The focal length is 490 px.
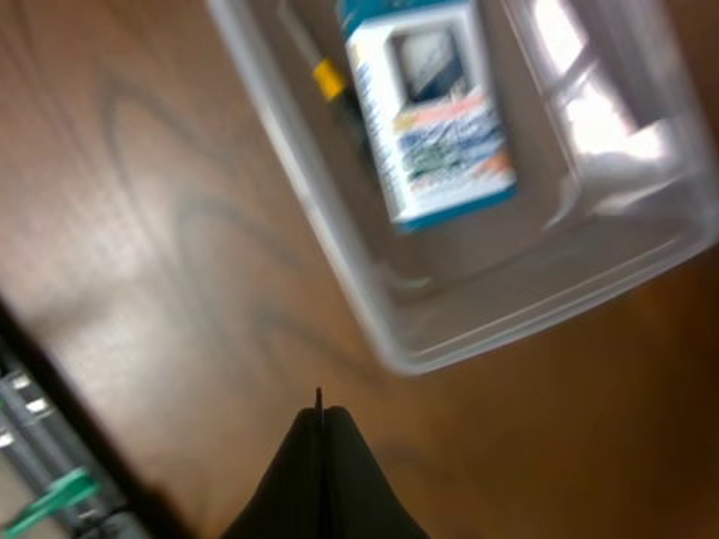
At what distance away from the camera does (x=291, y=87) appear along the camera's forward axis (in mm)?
330

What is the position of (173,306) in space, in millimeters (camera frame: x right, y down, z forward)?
(-137, 27, 348)

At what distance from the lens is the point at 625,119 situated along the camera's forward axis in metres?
0.342

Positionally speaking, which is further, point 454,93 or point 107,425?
point 107,425

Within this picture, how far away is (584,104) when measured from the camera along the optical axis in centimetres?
33.9

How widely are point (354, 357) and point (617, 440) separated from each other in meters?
0.208

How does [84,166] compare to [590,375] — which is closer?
[84,166]

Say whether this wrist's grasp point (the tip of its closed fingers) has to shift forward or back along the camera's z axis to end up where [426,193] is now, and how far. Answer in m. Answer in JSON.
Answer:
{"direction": "forward", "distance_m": 0.204}

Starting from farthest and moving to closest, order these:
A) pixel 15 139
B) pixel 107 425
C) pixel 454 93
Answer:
pixel 107 425
pixel 15 139
pixel 454 93

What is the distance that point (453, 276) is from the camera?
0.354 metres

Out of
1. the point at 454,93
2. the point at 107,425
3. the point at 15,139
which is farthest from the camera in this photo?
the point at 107,425

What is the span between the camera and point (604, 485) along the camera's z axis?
0.384m

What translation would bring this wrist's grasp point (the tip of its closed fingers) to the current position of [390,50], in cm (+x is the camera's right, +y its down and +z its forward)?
(2.6, -16.5, 19.5)

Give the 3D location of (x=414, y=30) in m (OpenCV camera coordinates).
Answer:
(0.032, -0.142, 0.290)

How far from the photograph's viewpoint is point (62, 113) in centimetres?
32.3

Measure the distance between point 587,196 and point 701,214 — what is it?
0.080 meters

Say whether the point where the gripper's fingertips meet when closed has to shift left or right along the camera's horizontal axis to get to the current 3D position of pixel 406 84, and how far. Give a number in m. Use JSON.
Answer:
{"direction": "right", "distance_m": 0.036}

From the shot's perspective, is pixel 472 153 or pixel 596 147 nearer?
pixel 472 153

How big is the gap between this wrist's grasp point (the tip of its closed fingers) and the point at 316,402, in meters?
0.277

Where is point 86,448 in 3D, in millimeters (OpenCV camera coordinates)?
(-204, 134, 345)

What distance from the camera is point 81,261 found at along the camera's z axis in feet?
1.114

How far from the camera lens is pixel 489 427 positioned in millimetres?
373

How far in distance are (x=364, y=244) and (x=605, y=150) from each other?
177 millimetres

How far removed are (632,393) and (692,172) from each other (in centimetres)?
16.2

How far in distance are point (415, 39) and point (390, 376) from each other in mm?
228

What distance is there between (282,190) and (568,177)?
7.81 inches

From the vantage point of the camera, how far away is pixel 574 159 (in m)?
0.345
